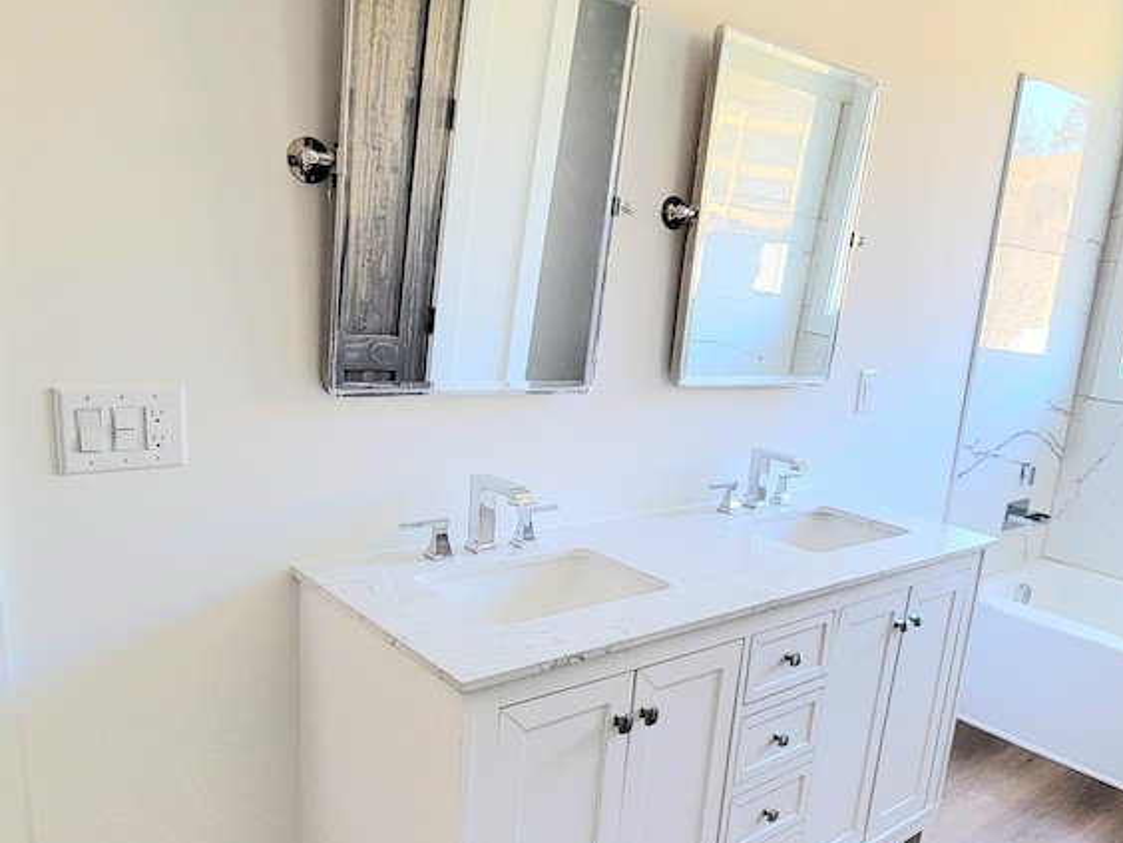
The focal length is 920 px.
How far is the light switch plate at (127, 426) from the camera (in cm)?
131.3
